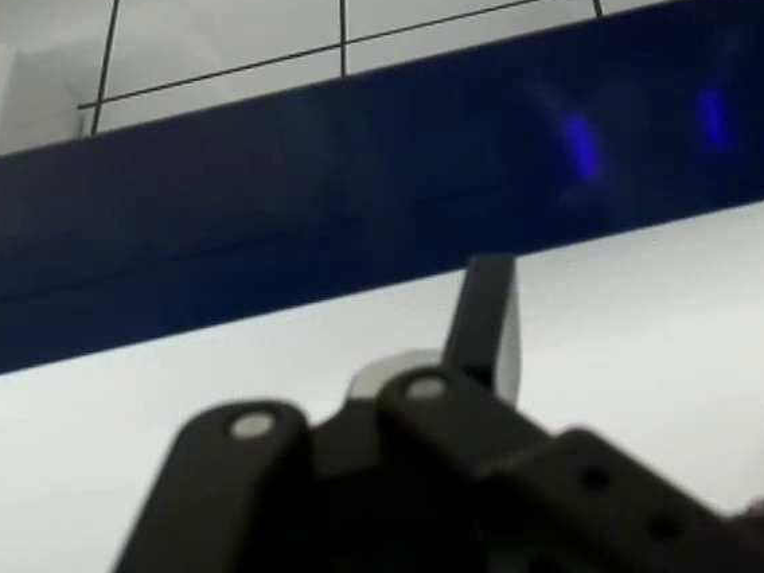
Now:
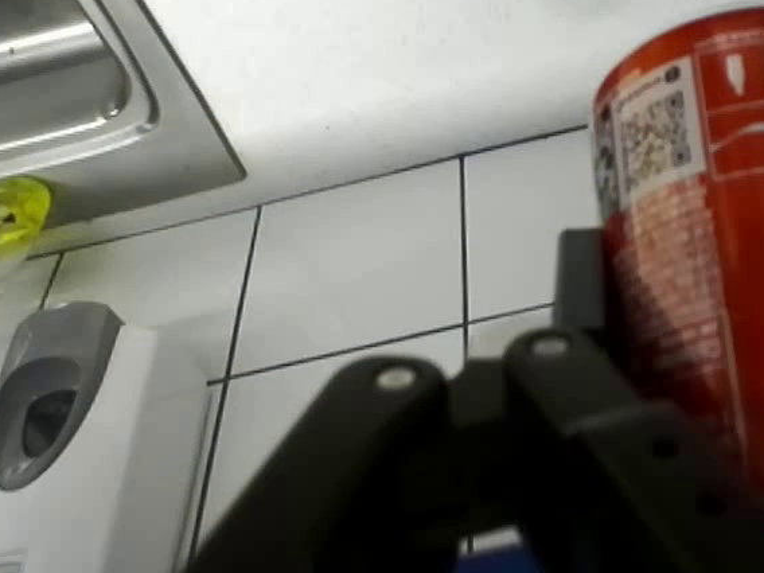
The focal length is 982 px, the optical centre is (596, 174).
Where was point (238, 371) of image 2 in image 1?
[110, 96]
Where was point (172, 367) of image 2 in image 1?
[39, 90]
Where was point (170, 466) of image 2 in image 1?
hidden
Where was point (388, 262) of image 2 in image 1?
out of view
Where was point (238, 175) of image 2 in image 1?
out of view
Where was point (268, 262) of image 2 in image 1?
out of view
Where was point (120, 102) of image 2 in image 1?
out of view
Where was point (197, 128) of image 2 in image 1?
out of view
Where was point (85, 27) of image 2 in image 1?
out of view
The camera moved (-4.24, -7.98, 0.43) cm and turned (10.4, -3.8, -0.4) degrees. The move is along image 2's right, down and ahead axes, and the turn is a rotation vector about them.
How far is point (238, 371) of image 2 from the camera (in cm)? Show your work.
Match in image 1: (110, 96)
Lens distortion: small
Without the rotation = (110, 96) rotated by (-10.4, 3.8, 0.4) degrees = (188, 271)
Parallax in y = 271 - 371 = -100 px
Pixels from centre = 271 - 174 = 97 px
Depth = (focal length · move down - pixels from centre · move ahead) / parallax = (982 · (-7.98) - 97 · 0.43) / (-100) = (-7836.36 - 41.71) / (-100) = -7878.07 / (-100) = 78.8 cm
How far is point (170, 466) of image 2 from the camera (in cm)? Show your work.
Match in image 1: hidden, so can't triangulate
Estimated depth ≈ 70.2 cm
